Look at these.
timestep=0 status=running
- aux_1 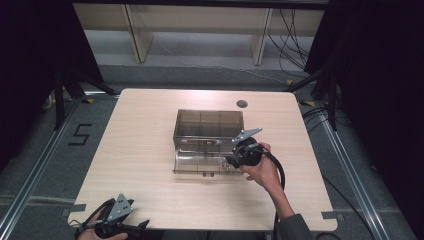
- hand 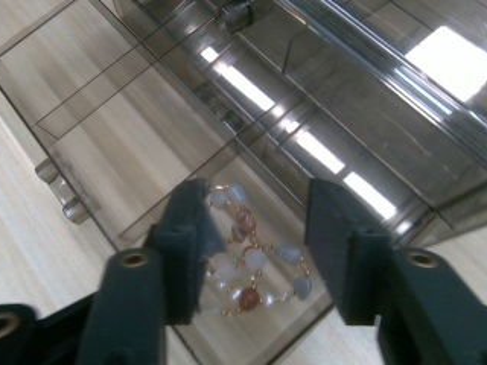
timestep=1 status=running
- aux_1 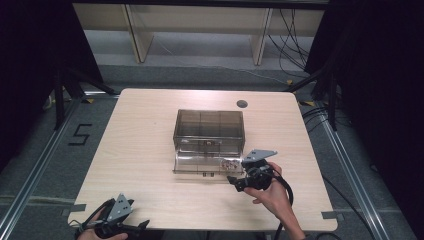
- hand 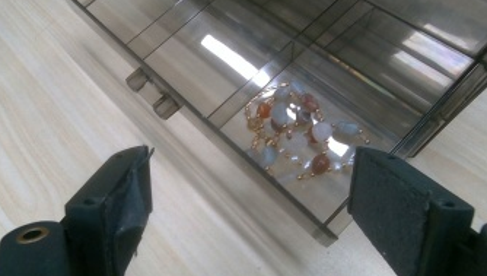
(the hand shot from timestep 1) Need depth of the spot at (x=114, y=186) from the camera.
It's roughly 0.072 m from the lens.
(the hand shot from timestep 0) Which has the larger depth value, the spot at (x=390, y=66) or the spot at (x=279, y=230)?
The spot at (x=279, y=230), it's more distant.
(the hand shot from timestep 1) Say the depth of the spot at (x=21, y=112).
Estimated at 0.209 m.
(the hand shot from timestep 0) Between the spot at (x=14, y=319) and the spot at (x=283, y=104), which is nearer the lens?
I'd say the spot at (x=14, y=319).
